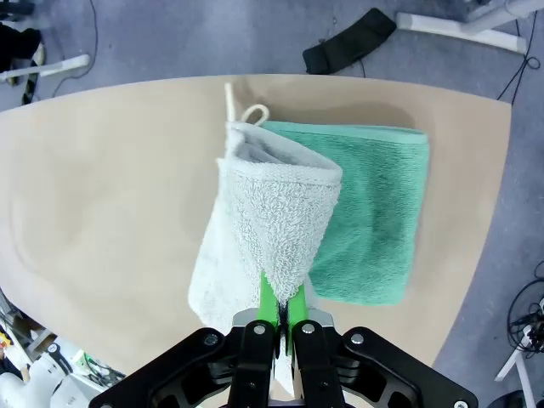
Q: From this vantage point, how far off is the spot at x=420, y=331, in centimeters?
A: 31.8 centimetres or so.
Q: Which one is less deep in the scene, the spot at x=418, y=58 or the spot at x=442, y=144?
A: The spot at x=442, y=144 is closer to the camera.
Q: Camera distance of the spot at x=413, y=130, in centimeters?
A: Depth: 22.8 centimetres.
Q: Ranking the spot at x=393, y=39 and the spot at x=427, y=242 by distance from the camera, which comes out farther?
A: I think the spot at x=393, y=39.
